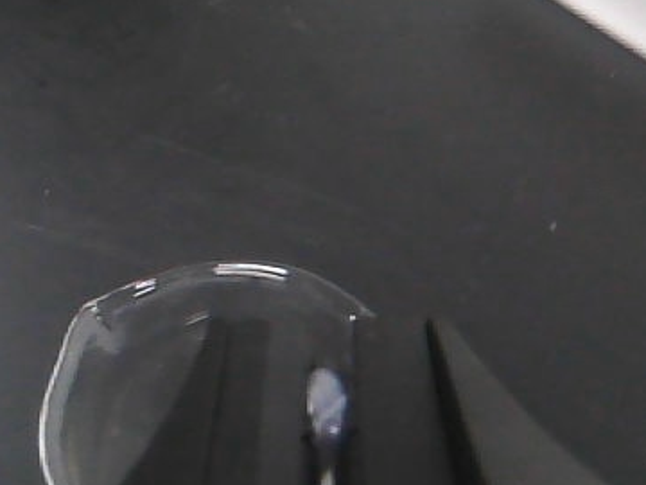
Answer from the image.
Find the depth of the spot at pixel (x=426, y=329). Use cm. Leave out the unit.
10.8

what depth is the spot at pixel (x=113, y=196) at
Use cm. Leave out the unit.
36.6

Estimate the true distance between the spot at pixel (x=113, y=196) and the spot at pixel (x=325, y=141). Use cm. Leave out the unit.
9.8

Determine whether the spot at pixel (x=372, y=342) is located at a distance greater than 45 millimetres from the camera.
yes

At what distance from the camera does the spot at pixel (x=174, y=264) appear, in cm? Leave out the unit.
34.6

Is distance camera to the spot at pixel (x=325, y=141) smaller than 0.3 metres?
no

